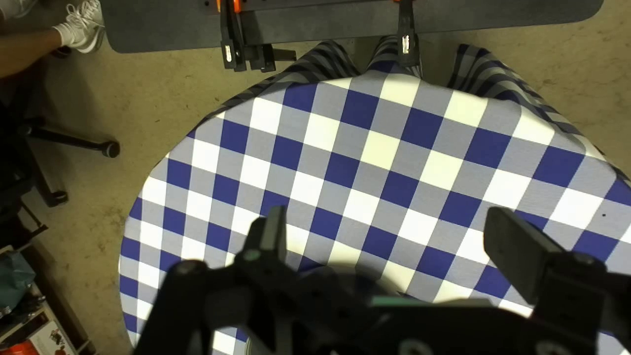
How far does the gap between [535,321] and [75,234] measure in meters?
2.046

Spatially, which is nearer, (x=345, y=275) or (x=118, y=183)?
(x=345, y=275)

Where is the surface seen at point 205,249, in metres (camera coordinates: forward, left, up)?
(0.604, 0.185, -0.120)

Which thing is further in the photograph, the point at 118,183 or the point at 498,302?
the point at 118,183

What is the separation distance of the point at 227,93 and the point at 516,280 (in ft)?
4.059

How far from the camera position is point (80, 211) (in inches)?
65.15

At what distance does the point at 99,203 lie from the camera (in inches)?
63.34

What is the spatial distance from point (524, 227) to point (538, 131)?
0.347m

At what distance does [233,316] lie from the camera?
113 mm

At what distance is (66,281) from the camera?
186.4 cm

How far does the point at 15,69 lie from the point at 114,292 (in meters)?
1.156

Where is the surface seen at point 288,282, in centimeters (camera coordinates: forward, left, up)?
(9.7, 0.7, -2.8)

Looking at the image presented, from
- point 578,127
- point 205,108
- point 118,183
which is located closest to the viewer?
point 578,127

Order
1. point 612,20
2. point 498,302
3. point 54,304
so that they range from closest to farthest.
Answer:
point 498,302, point 612,20, point 54,304

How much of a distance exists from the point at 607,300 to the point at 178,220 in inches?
22.88

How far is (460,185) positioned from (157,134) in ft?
4.077

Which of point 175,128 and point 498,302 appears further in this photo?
point 175,128

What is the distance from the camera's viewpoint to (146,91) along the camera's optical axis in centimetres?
134.2

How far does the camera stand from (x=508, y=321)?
9.1 centimetres

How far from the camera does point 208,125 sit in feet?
1.725

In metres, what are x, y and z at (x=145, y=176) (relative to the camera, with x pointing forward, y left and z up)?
(1.486, 0.699, 0.004)

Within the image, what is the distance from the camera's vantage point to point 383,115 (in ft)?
1.506

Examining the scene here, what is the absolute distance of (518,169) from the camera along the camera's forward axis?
441 millimetres
